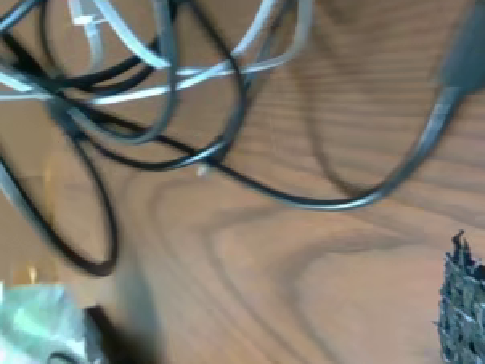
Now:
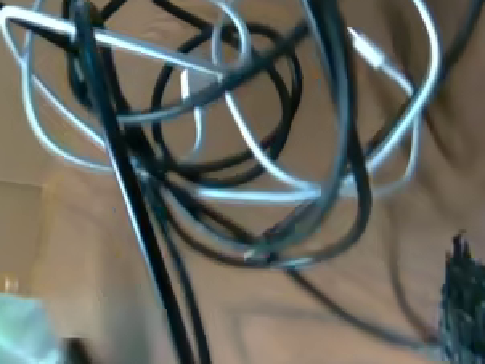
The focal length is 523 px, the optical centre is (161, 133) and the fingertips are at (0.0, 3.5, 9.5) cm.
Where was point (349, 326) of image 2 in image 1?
[290, 208]
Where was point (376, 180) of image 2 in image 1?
[266, 53]
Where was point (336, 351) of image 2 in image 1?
[285, 238]
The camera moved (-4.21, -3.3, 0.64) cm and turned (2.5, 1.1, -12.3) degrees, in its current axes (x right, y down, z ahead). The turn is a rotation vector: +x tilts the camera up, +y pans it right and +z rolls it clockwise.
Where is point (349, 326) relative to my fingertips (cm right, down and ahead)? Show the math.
Match in image 1: (290, 208)
Lens distortion: small
Corrected for the turn = (290, 208) rotated by (-2.5, -1.1, 12.3) degrees = (259, 256)
Parallax in x = 259 − 349 = -90 px
Pixels from centre = 259 − 161 = 98 px
Depth = (focal length × move right − pixels from centre × move ahead) ÷ parallax = (523 × (-4.21) − 98 × 0.64) ÷ (-90) = (-2201.83 − 62.72) ÷ (-90) = -2264.55 ÷ (-90) = 25.2 cm
Right of the camera = (x − centre x) × depth ÷ focal length = (349 − 161) × 25.2 ÷ 523 = 9.1 cm
Down from the camera = (y − centre y) × depth ÷ focal length = (326 − 133) × 25.2 ÷ 523 = 9.3 cm
Offset = (right, down, depth) − fingertips = (9.1, 9.3, 25.2) − (0.0, 3.5, 9.5) = (9.1, 5.8, 15.7) cm
Between the fingers? no
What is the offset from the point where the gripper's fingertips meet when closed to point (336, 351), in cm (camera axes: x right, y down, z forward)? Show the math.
Match in image 1: (285, 238)
Lens distortion: small
Corrected for the turn = (285, 238) rotated by (-2.5, -1.1, 12.3) degrees = (248, 285)
Parallax in x = 248 − 336 = -88 px
Pixels from centre = 248 − 161 = 87 px
Depth = (focal length × move right − pixels from centre × move ahead) ÷ parallax = (523 × (-4.21) − 87 × 0.64) ÷ (-88) = (-2201.83 − 55.68) ÷ (-88) = -2257.51 ÷ (-88) = 25.7 cm
Right of the camera = (x − centre x) × depth ÷ focal length = (336 − 161) × 25.7 ÷ 523 = 8.6 cm
Down from the camera = (y − centre y) × depth ÷ focal length = (351 − 133) × 25.7 ÷ 523 = 10.7 cm
Offset = (right, down, depth) − fingertips = (8.6, 10.7, 25.7) − (0.0, 3.5, 9.5) = (8.6, 7.2, 16.2) cm
Between the fingers? no
